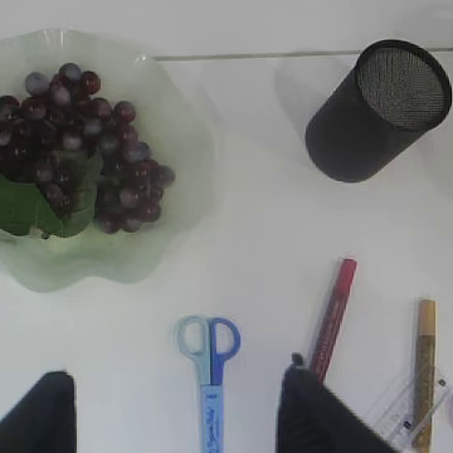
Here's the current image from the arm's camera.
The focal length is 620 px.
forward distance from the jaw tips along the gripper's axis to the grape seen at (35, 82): 38.2 centimetres
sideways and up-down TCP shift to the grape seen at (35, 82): left by 10.4 centimetres, up by 2.3 centimetres
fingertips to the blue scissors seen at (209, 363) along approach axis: 33.0 centimetres
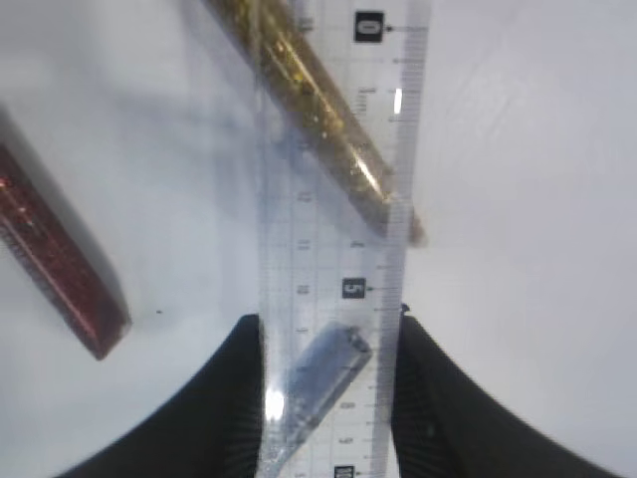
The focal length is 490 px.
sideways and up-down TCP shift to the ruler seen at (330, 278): right by 0.0 centimetres, up by 2.3 centimetres
